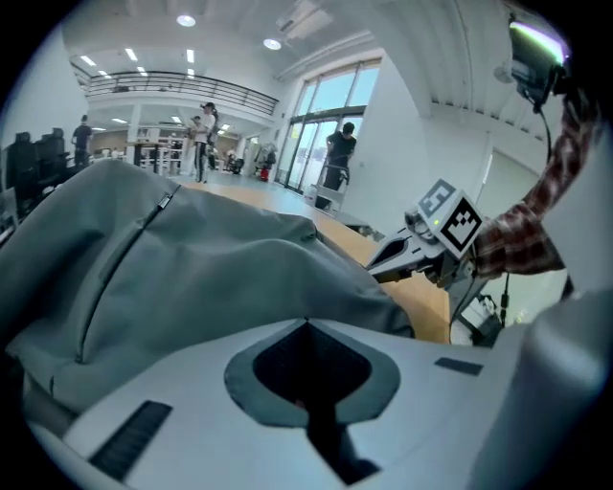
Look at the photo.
How far is pixel (x=282, y=150) from where the picture was taken? Tell me briefly.
Answer: Approximately 5.03 metres.
Is pixel (x=280, y=145) located more distant from the camera compared to pixel (x=382, y=188)? Write 1 for yes and 0 for no.
Answer: 1
Identify the one closer to the camera: pixel (x=234, y=142) or pixel (x=388, y=158). Tell me briefly.
Answer: It's pixel (x=388, y=158).
How far from pixel (x=234, y=142) is pixel (x=315, y=127)? Tell me briefly.
Answer: Approximately 3.74 metres.
is pixel (x=315, y=127) closer than 2 metres to the camera
Write 1 for yes and 0 for no.
Answer: 0
the depth at pixel (x=366, y=133)? Tell me briefly.
Answer: Maybe 2.41 metres.
Work out how far pixel (x=282, y=150) is from pixel (x=382, y=188). Tell me briefly.
Answer: About 4.42 metres, straight-line.
